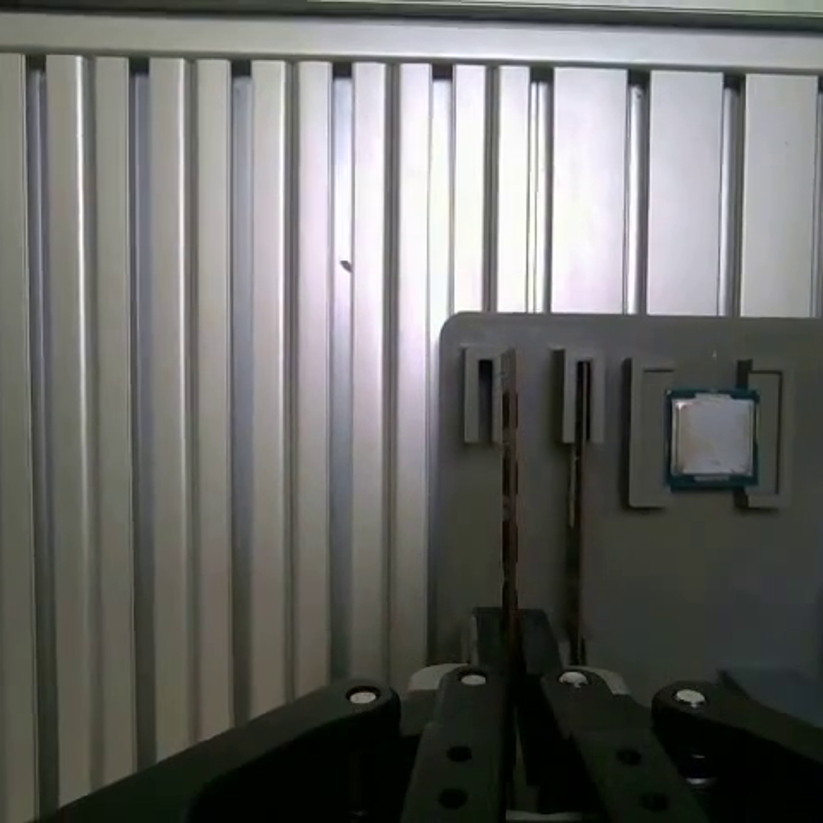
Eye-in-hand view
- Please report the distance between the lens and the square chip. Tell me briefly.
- Estimated at 0.258 m.
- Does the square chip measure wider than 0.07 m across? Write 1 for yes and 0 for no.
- 0
